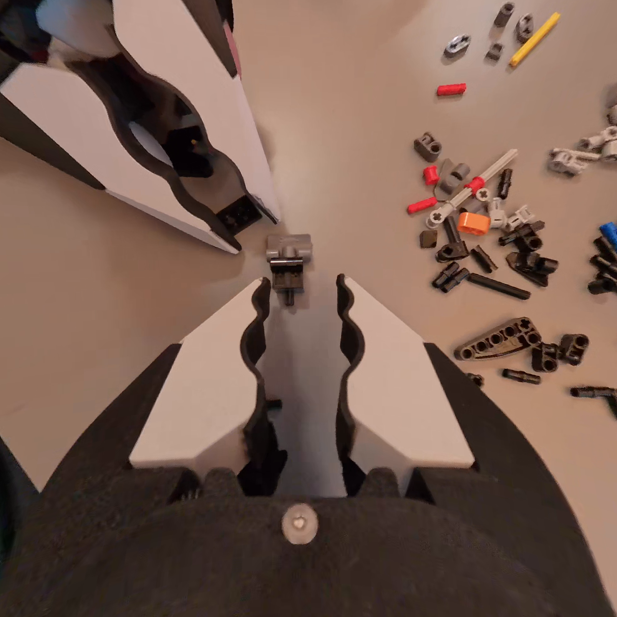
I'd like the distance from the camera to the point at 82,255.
Close to 0.178 m.
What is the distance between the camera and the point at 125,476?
Roughly 0.058 m from the viewpoint.
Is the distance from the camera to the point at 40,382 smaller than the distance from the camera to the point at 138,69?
no
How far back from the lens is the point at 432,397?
Roughly 0.076 m from the viewpoint.
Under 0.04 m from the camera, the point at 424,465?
no
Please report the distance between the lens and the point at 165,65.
The camera is 0.110 m from the point at 165,65.
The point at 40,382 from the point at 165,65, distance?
~0.171 m
